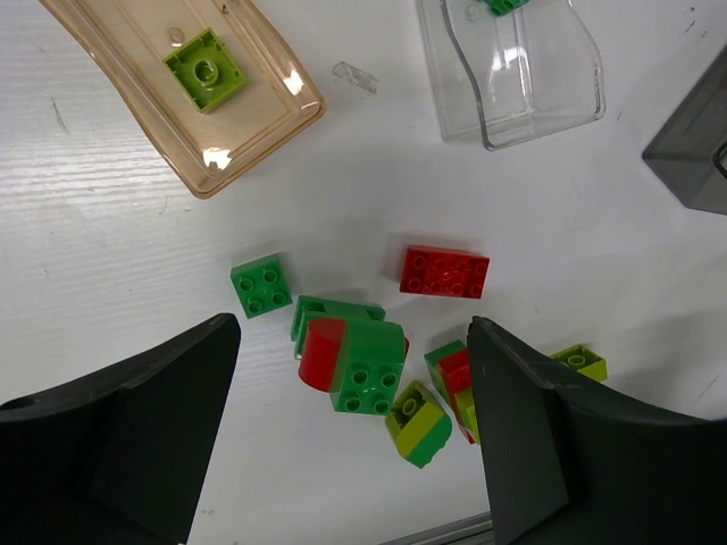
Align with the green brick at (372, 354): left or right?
Right

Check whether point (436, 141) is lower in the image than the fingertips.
No

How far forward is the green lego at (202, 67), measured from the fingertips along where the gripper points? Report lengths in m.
0.167 m

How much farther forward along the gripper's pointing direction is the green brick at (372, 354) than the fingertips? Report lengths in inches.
1.4 in

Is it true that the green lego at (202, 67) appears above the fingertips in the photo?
Yes

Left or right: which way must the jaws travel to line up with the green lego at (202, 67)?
Left

